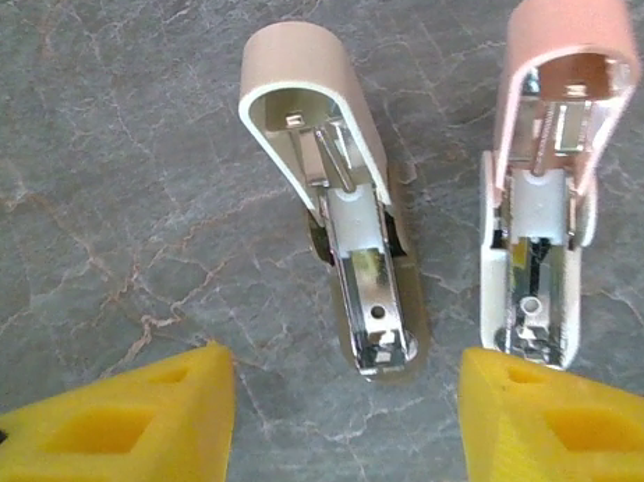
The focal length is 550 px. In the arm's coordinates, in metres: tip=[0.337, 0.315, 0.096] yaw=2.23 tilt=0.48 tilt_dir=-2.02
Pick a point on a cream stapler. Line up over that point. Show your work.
Cream stapler: pixel (329, 202)
Spot straight below the gripper: (397, 288)
Gap right in the picture ≈ -0.018 m
Gap up in the picture ≈ 0.024 m
Picture right, in the arm's axes = (cos(yaw), sin(yaw)) = (cos(2.23), sin(2.23)) = (-0.612, 0.790)
Picture up, in the arm's axes = (-sin(yaw), cos(yaw)) = (-0.790, -0.612)
Move = gap right * picture right + gap up * picture up = -0.018 * (-0.612, 0.790) + 0.024 * (-0.790, -0.612) = (-0.008, -0.029) m
New position = tip + move = (0.337, 0.315) + (-0.008, -0.029) = (0.329, 0.286) m
Distance to move = sqrt((-0.008)^2 + (-0.029)^2) = 0.030 m
Lined up before moving (within 0.02 m)? 0.030 >= 0.02, so no
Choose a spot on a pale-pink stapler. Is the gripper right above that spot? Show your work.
Pale-pink stapler: pixel (547, 188)
Spot straight below the gripper: (397, 288)
Gap right in the picture ≈ 0.040 m
Gap up in the picture ≈ 0.029 m
Picture right, in the arm's axes = (cos(yaw), sin(yaw)) = (cos(2.23), sin(2.23)) = (-0.612, 0.790)
Picture up, in the arm's axes = (-sin(yaw), cos(yaw)) = (-0.790, -0.612)
Move = gap right * picture right + gap up * picture up = 0.040 * (-0.612, 0.790) + 0.029 * (-0.790, -0.612) = (-0.047, 0.014) m
New position = tip + move = (0.337, 0.315) + (-0.047, 0.014) = (0.290, 0.329) m
Distance to move = sqrt((-0.047)^2 + 0.014^2) = 0.049 m
Lined up (within 0.02 m)? 0.049 >= 0.02, so no
